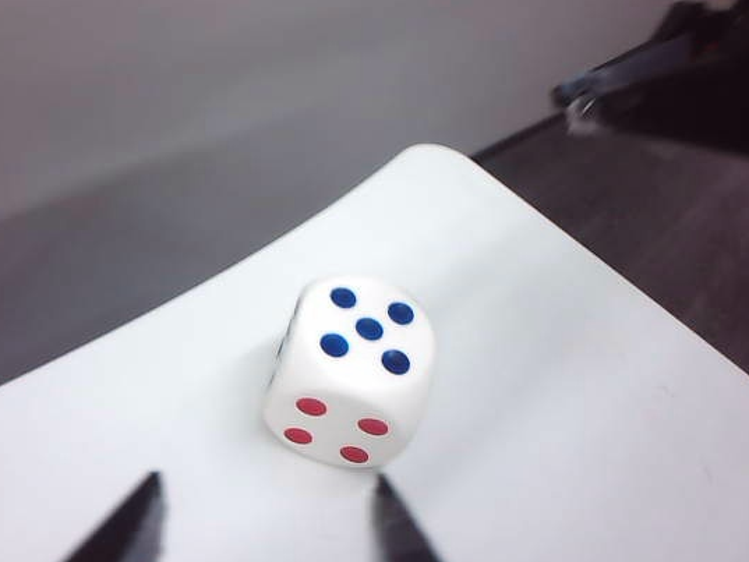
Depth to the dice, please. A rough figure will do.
32 centimeters

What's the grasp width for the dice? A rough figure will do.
8 centimeters

